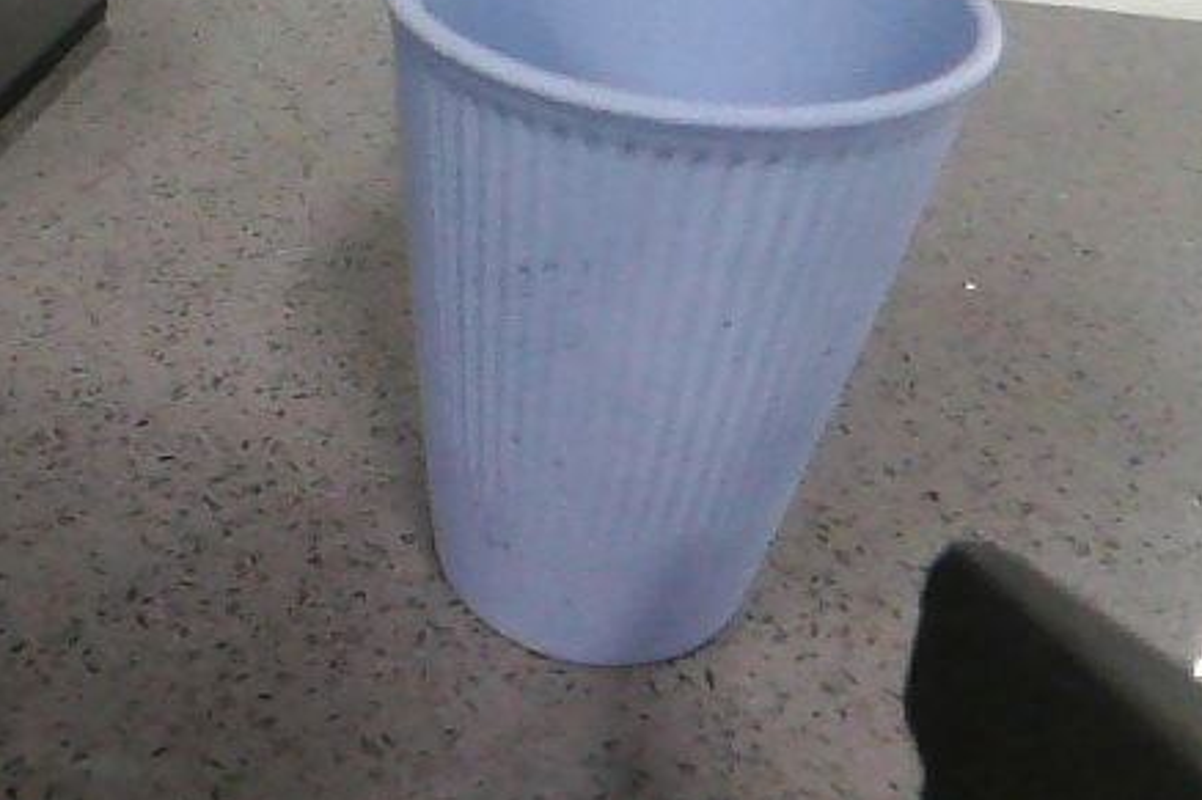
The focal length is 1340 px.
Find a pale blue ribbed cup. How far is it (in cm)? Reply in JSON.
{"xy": [645, 240], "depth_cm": 16.2}
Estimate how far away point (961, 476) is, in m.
0.26
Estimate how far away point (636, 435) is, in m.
0.18
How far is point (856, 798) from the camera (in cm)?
20.2
